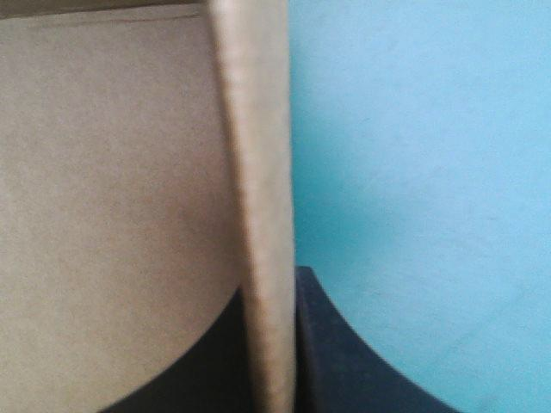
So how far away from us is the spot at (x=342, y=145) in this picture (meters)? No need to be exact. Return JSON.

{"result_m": 0.19}

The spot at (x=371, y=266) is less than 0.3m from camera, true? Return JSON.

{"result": true}

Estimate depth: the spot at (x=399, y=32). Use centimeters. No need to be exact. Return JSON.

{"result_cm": 18}

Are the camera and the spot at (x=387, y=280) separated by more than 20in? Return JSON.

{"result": false}

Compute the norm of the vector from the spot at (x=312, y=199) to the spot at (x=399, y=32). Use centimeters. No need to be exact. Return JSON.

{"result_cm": 8}

